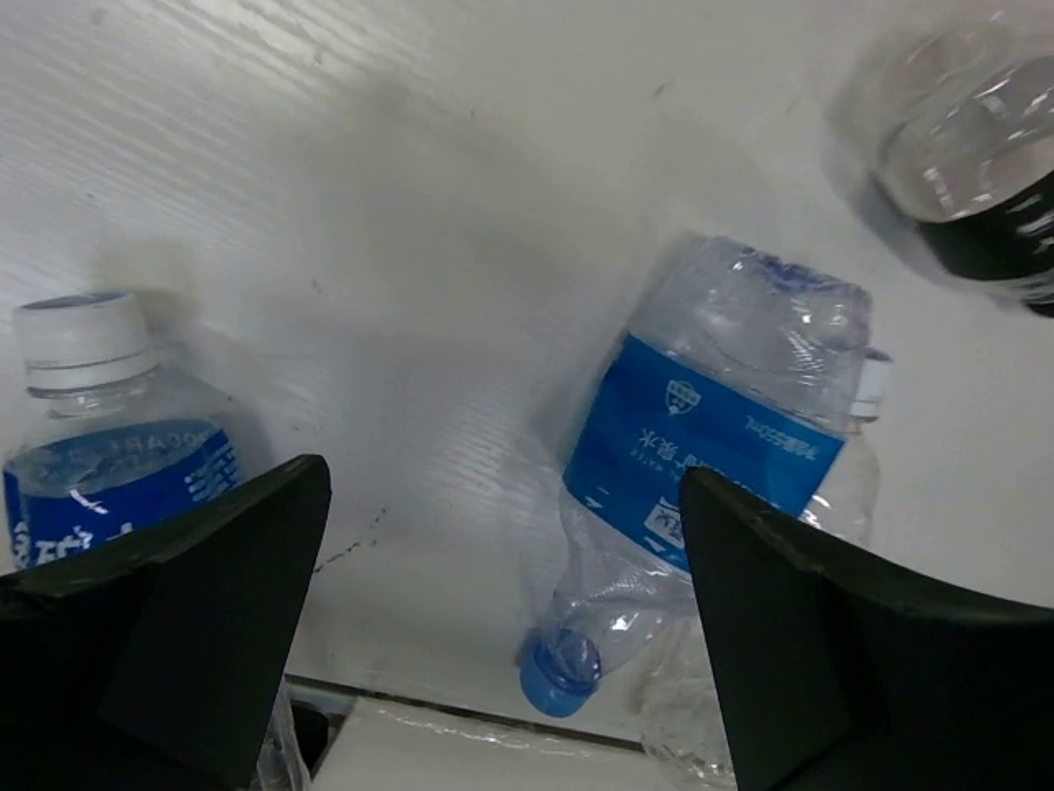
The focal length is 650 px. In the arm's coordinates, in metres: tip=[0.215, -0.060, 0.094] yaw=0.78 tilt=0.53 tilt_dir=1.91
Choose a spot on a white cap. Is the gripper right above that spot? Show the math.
White cap: pixel (83, 341)
Going straight down, the gripper lands at: (449, 348)
Error right in the picture ≈ -0.100 m
Error up in the picture ≈ 0.023 m
Picture right, in the arm's axes = (cos(yaw), sin(yaw)) = (cos(0.78), sin(0.78)) = (0.711, 0.703)
Picture up, in the arm's axes = (-sin(yaw), cos(yaw)) = (-0.703, 0.711)
Move = error right * picture right + error up * picture up = -0.100 * (0.711, 0.703) + 0.023 * (-0.703, 0.711) = (-0.087, -0.054) m
New position = tip + move = (0.215, -0.060) + (-0.087, -0.054) = (0.128, -0.114) m
Distance to move = sqrt((-0.087)^2 + (-0.054)^2) = 0.102 m
Lined up (within 0.02 m)? 0.102 >= 0.02, so no
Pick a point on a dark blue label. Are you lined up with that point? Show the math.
Dark blue label: pixel (661, 421)
Going straight down, the gripper lands at: (449, 348)
Error right in the picture ≈ 0.066 m
Error up in the picture ≈ -0.019 m
Picture right, in the arm's axes = (cos(yaw), sin(yaw)) = (cos(0.78), sin(0.78)) = (0.711, 0.703)
Picture up, in the arm's axes = (-sin(yaw), cos(yaw)) = (-0.703, 0.711)
Move = error right * picture right + error up * picture up = 0.066 * (0.711, 0.703) + (-0.019) * (-0.703, 0.711) = (0.060, 0.033) m
New position = tip + move = (0.215, -0.060) + (0.060, 0.033) = (0.275, -0.027) m
Distance to move = sqrt(0.060^2 + 0.033^2) = 0.068 m
Lined up (within 0.02 m)? 0.068 >= 0.02, so no
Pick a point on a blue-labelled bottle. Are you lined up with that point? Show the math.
Blue-labelled bottle: pixel (125, 449)
Going straight down, the gripper lands at: (449, 348)
Error right in the picture ≈ -0.093 m
Error up in the picture ≈ -0.006 m
Picture right, in the arm's axes = (cos(yaw), sin(yaw)) = (cos(0.78), sin(0.78)) = (0.711, 0.703)
Picture up, in the arm's axes = (-sin(yaw), cos(yaw)) = (-0.703, 0.711)
Move = error right * picture right + error up * picture up = -0.093 * (0.711, 0.703) + (-0.006) * (-0.703, 0.711) = (-0.062, -0.070) m
New position = tip + move = (0.215, -0.060) + (-0.062, -0.070) = (0.153, -0.130) m
Distance to move = sqrt((-0.062)^2 + (-0.070)^2) = 0.094 m
Lined up (within 0.02 m)? 0.094 >= 0.02, so no
